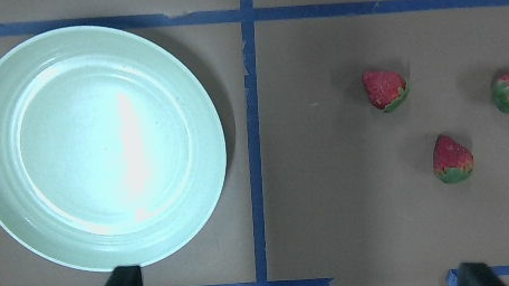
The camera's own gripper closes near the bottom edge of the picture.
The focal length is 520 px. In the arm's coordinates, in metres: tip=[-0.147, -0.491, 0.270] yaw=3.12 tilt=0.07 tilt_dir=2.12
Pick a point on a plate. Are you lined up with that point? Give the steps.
Plate: pixel (97, 141)
Where the gripper would land: (269, 110)
Error right in the picture ≈ -0.139 m
Error up in the picture ≈ -0.021 m
Picture right, in the arm's axes = (cos(yaw), sin(yaw)) = (cos(3.12), sin(3.12)) = (-1.000, 0.022)
Picture up, in the arm's axes = (-sin(yaw), cos(yaw)) = (-0.022, -1.000)
Move = error right × picture right + error up × picture up = -0.139 × (-1.000, 0.022) + (-0.021) × (-0.022, -1.000) = (0.139, 0.018) m
Goal = tip + move = (-0.147, -0.491) + (0.139, 0.018) = (-0.008, -0.473) m
Distance to move = √(0.139² + 0.018²) = 0.140 m
Lined up (within 0.02 m)? 0.140 ≥ 0.02, so no
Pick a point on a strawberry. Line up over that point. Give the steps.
Strawberry: pixel (387, 88)
Where the gripper would land: (269, 110)
Error right in the picture ≈ 0.089 m
Error up in the picture ≈ 0.018 m
Picture right, in the arm's axes = (cos(yaw), sin(yaw)) = (cos(3.12), sin(3.12)) = (-1.000, 0.022)
Picture up, in the arm's axes = (-sin(yaw), cos(yaw)) = (-0.022, -1.000)
Move = error right × picture right + error up × picture up = 0.089 × (-1.000, 0.022) + 0.018 × (-0.022, -1.000) = (-0.089, -0.016) m
Goal = tip + move = (-0.147, -0.491) + (-0.089, -0.016) = (-0.236, -0.507) m
Distance to move = √((-0.089)² + (-0.016)²) = 0.090 m
Lined up before the move (within 0.02 m)? 0.090 ≥ 0.02, so no
